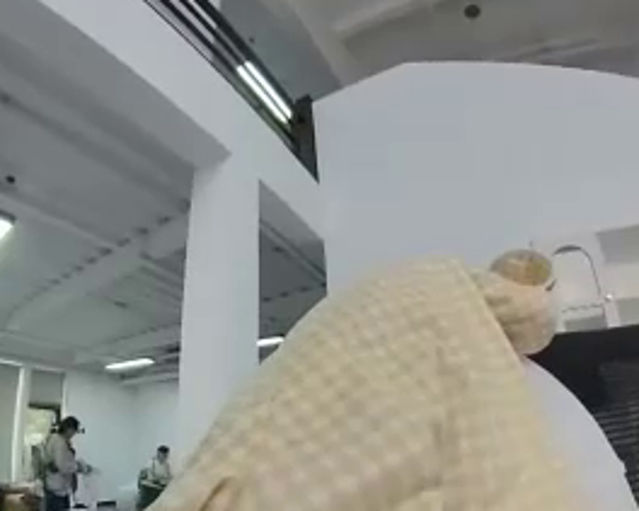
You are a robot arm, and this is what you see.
Measured from the camera, the farther of the spot at pixel (x=10, y=69) and the spot at pixel (x=114, y=299) is the spot at pixel (x=114, y=299).
Of the two, the spot at pixel (x=122, y=44) and the spot at pixel (x=238, y=81), the farther is the spot at pixel (x=238, y=81).
The estimated depth of the spot at pixel (x=168, y=226) from the camera is 2.46m.
The spot at pixel (x=383, y=23) is at a depth of 4.44m.
